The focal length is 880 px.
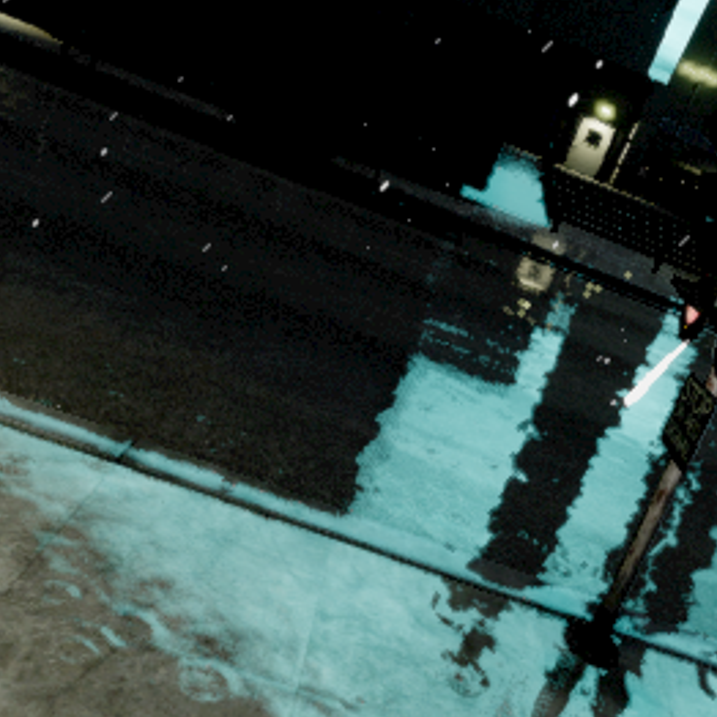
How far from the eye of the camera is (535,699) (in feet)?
14.6

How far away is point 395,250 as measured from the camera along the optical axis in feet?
48.9

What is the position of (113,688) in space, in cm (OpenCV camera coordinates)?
(-88, 121, 370)

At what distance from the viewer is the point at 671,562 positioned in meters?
7.12

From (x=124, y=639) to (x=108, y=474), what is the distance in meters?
1.26

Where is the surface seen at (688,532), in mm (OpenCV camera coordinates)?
(3028, 1552, 7833)

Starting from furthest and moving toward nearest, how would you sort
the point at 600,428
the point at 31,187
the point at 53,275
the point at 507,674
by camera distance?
the point at 31,187, the point at 600,428, the point at 53,275, the point at 507,674

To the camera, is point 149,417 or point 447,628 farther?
point 149,417

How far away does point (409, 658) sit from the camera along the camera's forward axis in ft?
14.5

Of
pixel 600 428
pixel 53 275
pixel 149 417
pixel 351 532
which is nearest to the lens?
pixel 351 532

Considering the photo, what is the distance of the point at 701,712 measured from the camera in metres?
4.80

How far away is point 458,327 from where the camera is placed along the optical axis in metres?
11.7

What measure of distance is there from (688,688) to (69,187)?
9056mm

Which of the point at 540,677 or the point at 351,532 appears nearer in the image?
the point at 540,677

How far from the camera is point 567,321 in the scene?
14675 millimetres

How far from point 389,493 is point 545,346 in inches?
256

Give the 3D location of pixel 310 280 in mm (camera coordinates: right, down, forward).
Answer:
(-518, -1031, 11161)

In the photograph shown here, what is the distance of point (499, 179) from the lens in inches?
1089

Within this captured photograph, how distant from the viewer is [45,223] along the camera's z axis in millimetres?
9527

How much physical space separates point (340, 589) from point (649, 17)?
53.2m

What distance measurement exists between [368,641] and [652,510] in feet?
5.37

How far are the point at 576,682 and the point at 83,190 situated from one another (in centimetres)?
880

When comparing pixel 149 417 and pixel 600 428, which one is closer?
pixel 149 417
